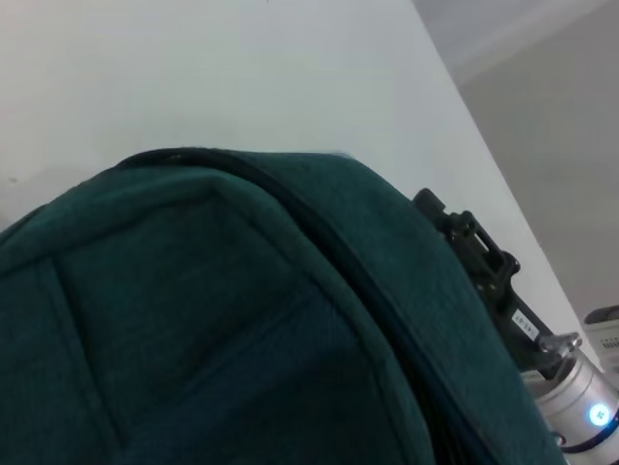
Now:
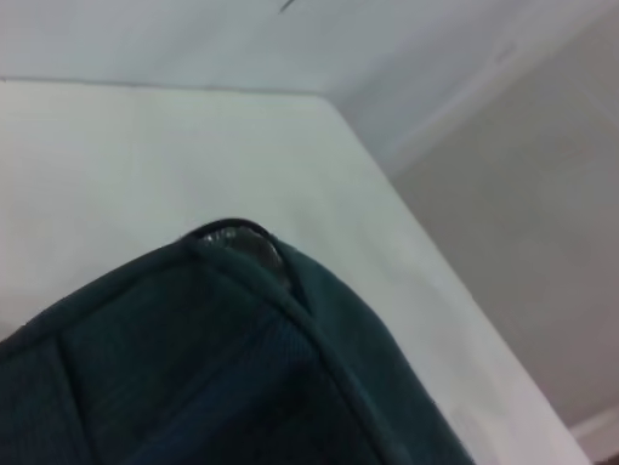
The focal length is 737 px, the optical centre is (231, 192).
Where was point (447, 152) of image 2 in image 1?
[514, 71]
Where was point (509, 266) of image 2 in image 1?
[556, 196]
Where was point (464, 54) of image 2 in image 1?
out of view
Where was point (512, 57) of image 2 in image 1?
out of view
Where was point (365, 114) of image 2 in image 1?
[440, 15]
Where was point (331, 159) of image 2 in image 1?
[401, 53]
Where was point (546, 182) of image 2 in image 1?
[613, 115]
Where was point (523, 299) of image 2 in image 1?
[565, 230]
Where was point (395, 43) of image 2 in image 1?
out of view
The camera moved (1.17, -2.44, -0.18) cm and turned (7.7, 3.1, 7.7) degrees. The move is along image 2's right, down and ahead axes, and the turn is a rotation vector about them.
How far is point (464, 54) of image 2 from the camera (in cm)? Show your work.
Match in image 1: out of view, so can't triangulate
Depth ~ 108.0 cm
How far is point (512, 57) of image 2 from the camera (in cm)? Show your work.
Match in image 1: out of view, so can't triangulate
Depth ~ 128.2 cm
